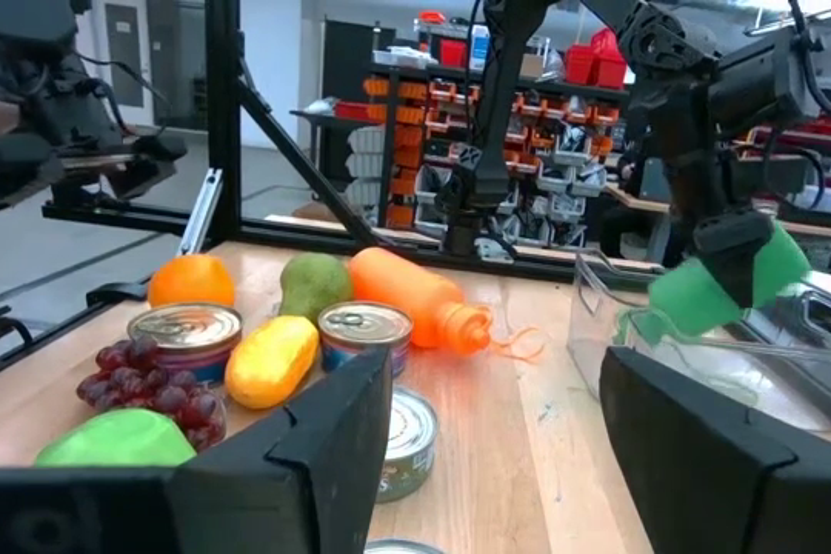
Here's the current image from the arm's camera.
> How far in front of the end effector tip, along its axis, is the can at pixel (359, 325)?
305mm
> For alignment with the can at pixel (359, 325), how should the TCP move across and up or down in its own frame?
Left by 87mm and down by 136mm
